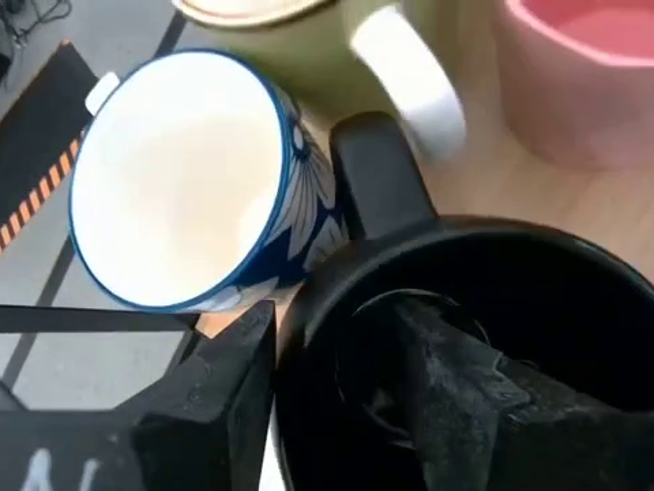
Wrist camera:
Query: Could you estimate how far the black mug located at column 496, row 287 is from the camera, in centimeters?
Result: 12.6 centimetres.
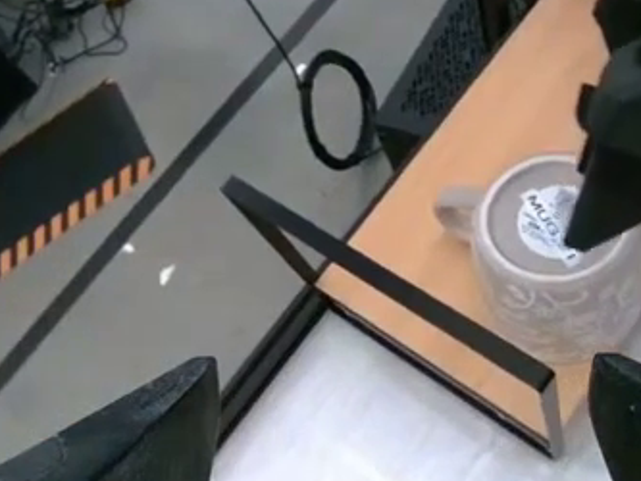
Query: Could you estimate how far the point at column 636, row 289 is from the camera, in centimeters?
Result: 33.7 centimetres.
